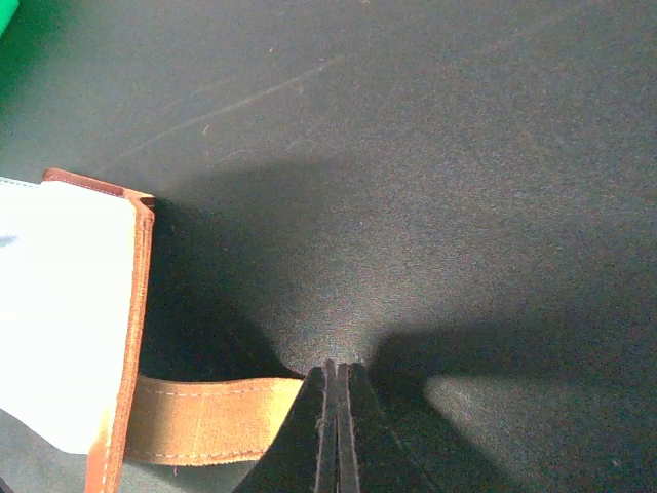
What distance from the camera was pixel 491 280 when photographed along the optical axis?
0.089 m

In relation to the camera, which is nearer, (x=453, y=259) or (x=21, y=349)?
(x=453, y=259)

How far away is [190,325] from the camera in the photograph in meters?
0.139

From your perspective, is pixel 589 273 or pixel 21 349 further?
pixel 21 349

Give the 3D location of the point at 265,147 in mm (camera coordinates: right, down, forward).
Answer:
(-19, -32, 127)

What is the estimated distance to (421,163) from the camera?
0.329ft

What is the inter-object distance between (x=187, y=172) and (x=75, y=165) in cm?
8.1

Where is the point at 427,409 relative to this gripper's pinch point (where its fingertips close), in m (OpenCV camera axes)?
(0.022, 0.005, -0.001)

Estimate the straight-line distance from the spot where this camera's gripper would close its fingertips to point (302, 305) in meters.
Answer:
0.028

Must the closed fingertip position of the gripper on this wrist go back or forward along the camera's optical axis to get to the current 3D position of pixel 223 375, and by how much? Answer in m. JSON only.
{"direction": "forward", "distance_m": 0.034}

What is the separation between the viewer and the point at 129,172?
16.5 centimetres

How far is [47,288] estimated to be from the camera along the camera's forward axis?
0.148 m

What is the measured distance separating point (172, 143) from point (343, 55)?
74 mm

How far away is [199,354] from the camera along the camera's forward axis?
0.445 ft

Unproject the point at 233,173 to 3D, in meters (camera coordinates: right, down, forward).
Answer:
(-0.030, -0.025, 0.134)

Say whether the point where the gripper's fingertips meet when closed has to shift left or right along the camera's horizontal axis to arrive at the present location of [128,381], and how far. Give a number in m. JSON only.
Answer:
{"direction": "left", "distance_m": 0.052}

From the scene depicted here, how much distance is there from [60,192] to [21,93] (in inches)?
4.99

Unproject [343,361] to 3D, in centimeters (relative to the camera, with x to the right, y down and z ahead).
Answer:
(0.5, 3.0, 10.7)

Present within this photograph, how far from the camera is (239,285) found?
0.421 ft

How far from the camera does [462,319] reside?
92mm

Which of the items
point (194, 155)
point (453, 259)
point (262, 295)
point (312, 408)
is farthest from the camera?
point (194, 155)

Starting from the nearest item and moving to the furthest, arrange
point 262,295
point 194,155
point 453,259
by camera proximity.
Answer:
point 453,259, point 262,295, point 194,155

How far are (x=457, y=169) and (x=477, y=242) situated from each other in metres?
0.018

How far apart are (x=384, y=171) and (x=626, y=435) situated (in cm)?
7.5

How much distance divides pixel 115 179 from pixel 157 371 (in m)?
0.083

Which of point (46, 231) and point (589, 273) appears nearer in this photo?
point (589, 273)

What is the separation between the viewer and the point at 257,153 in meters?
0.129
